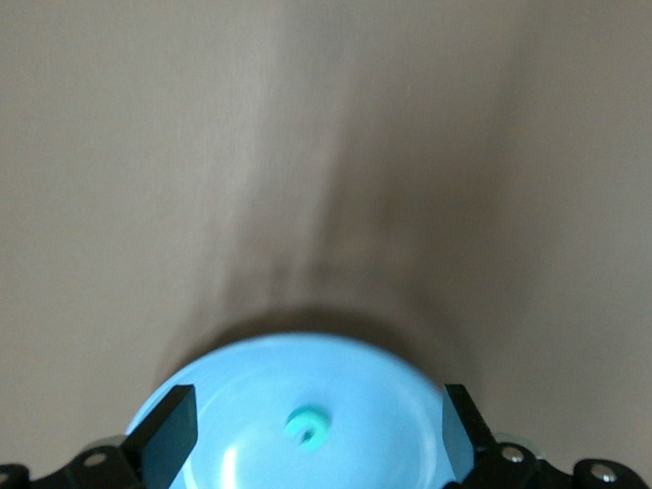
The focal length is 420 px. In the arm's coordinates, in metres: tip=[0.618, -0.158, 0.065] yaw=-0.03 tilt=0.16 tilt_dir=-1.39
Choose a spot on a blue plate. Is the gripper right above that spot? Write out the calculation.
Blue plate: pixel (307, 410)
Where the gripper would land: (324, 314)
Error right in the picture ≈ -0.011 m
Error up in the picture ≈ -0.057 m
Picture right, in the arm's axes = (cos(yaw), sin(yaw)) = (cos(-0.03), sin(-0.03)) = (1.000, -0.030)
Picture up, in the arm's axes = (-sin(yaw), cos(yaw)) = (0.030, 1.000)
Move = error right · picture right + error up · picture up = -0.011 · (1.000, -0.030) + (-0.057) · (0.030, 1.000) = (-0.013, -0.057) m
Goal = tip + move = (0.618, -0.158) + (-0.013, -0.057) = (0.605, -0.215) m
Distance to move = √((-0.013)² + (-0.057)²) = 0.058 m
Lined up (within 0.02 m)? 0.058 ≥ 0.02, so no
